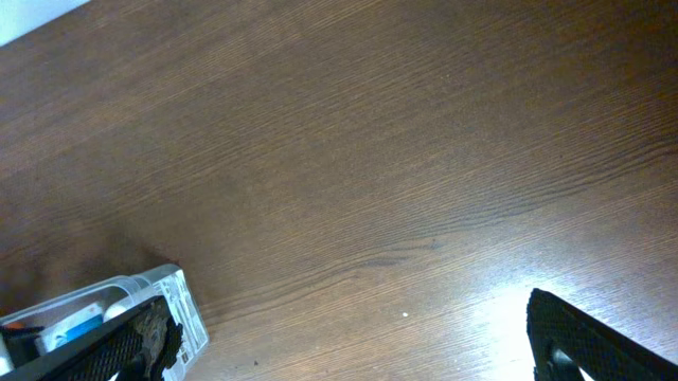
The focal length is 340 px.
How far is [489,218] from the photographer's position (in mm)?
374

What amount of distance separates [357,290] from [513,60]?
0.30 m

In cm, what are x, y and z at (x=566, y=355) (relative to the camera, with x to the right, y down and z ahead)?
(5.2, 3.7, 7.6)

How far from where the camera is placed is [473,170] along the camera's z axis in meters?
0.37

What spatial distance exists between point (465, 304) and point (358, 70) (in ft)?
0.94

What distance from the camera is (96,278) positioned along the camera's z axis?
42.2 centimetres

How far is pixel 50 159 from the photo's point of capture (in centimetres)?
42.0

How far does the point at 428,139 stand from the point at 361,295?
191 mm

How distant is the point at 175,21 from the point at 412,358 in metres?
0.47

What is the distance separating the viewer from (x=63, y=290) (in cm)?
42.7

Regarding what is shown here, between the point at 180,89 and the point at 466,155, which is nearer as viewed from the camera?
the point at 466,155

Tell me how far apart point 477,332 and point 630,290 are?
0.17m

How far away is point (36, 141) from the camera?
0.42 m

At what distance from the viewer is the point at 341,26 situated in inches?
14.93

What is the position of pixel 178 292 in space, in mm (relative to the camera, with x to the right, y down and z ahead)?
(-175, 115, 381)

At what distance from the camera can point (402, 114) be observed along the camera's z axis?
378 millimetres

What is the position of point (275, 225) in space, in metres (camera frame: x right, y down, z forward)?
(-0.069, 0.042, 0.397)

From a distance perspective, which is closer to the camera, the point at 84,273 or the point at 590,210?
the point at 590,210

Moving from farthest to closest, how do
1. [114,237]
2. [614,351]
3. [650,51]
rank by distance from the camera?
[114,237]
[650,51]
[614,351]

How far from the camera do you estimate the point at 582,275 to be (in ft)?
1.21

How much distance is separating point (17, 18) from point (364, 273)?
49.8cm

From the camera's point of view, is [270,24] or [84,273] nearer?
[270,24]

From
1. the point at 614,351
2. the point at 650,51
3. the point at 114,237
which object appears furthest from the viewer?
the point at 114,237
